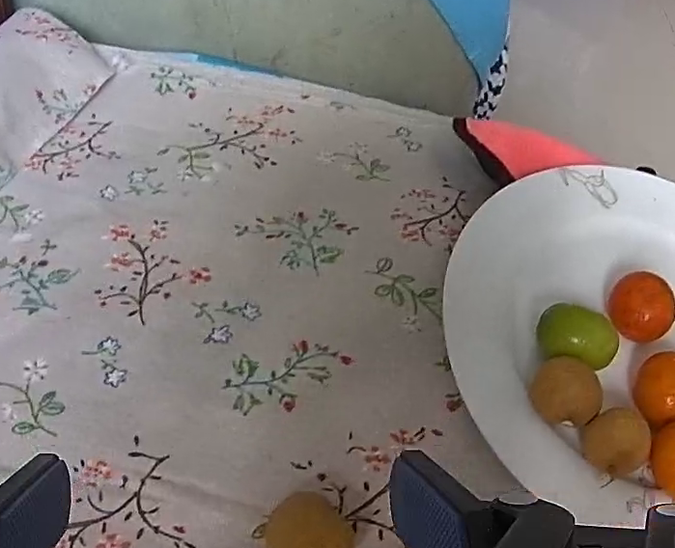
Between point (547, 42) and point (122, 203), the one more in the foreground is point (122, 203).
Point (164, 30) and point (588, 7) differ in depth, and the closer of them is point (164, 30).
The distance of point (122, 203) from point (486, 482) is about 21.4 cm.
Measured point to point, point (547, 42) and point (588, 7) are 26.3 cm apart.
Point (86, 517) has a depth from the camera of 22.9 cm.
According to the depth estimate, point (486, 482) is 26.7 cm from the camera.
